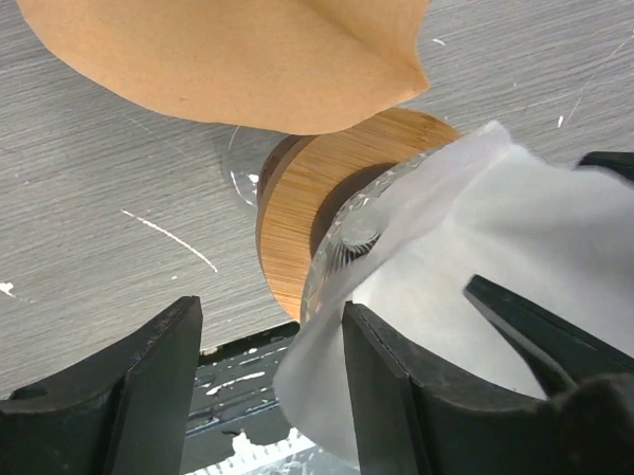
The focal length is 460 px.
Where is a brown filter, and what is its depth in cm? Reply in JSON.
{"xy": [287, 66], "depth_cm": 9.8}
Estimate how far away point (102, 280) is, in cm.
32.1
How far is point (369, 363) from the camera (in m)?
0.103
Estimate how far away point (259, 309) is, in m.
0.359
